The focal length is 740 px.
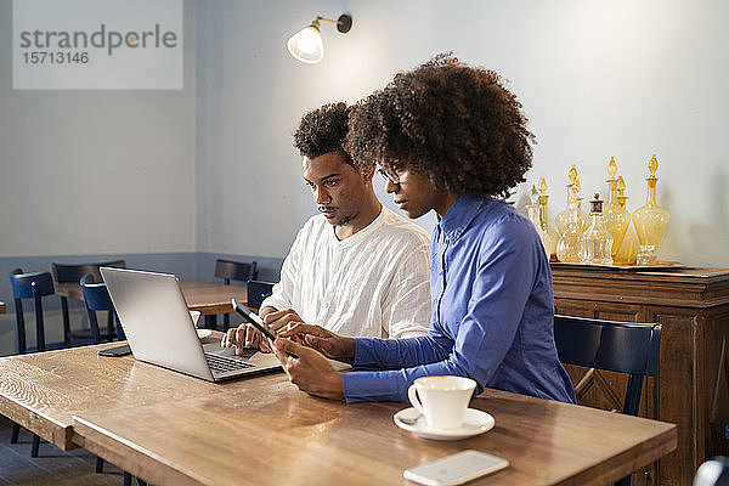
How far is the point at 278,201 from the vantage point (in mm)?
4852

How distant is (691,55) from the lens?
2.91 m

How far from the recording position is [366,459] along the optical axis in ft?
3.25

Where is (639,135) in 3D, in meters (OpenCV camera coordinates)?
(1.14, -0.45, 3.06)

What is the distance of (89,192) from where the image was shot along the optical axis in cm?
503

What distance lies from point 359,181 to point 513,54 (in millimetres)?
1754

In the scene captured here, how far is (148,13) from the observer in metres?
5.18

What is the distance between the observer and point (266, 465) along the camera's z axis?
97cm

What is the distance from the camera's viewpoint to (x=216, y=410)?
125 centimetres

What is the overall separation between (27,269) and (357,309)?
11.7 feet

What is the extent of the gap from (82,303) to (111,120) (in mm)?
1262

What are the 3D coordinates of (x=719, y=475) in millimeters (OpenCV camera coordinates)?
(282, 185, 587)

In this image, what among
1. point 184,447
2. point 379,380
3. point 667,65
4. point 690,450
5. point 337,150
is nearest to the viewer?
point 184,447

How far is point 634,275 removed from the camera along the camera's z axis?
2.59 meters

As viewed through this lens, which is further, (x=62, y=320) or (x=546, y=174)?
(x=62, y=320)

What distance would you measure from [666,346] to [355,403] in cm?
164

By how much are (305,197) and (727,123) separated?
100.0 inches

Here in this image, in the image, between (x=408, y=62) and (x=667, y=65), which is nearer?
(x=667, y=65)

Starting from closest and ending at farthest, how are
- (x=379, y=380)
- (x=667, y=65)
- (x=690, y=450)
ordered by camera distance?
(x=379, y=380) < (x=690, y=450) < (x=667, y=65)

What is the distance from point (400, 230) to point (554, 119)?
1.59m

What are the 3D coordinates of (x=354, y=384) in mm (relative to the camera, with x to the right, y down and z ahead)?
(-18, 246, 1288)

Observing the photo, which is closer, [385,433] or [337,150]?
[385,433]

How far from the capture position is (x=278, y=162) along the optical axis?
4852 mm
